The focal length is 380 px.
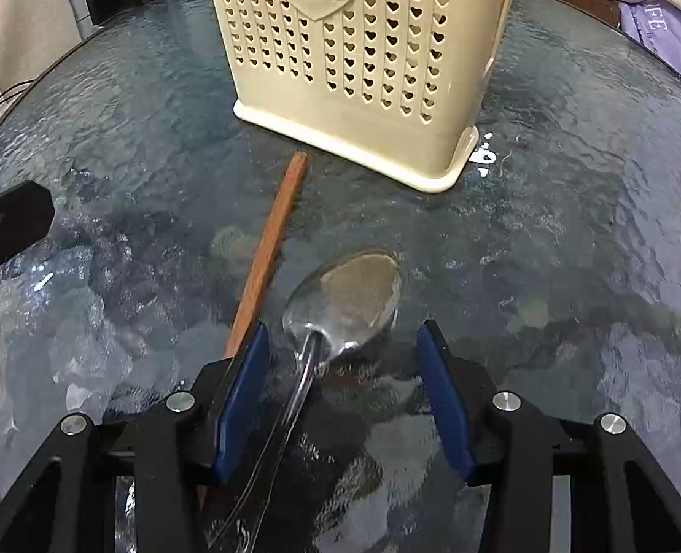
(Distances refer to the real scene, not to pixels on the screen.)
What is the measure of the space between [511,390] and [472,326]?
1.15 inches

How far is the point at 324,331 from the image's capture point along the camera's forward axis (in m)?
0.14

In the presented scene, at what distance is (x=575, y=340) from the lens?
13.1 centimetres

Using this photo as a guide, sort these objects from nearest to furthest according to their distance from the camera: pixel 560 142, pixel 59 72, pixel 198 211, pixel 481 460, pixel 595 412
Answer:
pixel 481 460 → pixel 595 412 → pixel 198 211 → pixel 560 142 → pixel 59 72

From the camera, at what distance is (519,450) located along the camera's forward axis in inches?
2.61

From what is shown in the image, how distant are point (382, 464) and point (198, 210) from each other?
13.2 cm

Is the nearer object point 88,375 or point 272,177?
point 88,375

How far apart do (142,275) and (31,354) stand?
0.07 m

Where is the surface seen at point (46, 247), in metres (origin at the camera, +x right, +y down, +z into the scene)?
(-0.155, -0.010, 0.155)

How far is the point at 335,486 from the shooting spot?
0.11 m

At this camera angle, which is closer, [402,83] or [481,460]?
[481,460]

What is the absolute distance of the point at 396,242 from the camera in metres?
0.16

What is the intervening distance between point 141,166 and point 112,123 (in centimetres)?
6.6

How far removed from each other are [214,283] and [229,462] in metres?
0.09

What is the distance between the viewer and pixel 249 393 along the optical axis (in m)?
0.09

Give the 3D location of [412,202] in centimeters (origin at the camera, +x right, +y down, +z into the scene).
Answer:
(3.3, -3.3, 16.7)

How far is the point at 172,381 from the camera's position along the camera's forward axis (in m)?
0.12

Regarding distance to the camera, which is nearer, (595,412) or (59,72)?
(595,412)

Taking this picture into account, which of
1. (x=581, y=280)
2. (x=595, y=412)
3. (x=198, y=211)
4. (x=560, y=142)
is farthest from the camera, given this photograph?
(x=560, y=142)

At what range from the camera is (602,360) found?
4.93 inches

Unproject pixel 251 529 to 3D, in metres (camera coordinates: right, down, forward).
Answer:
(-0.028, 0.082, 0.099)

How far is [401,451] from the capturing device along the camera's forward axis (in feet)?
0.37

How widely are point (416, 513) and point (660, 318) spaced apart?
0.465 ft
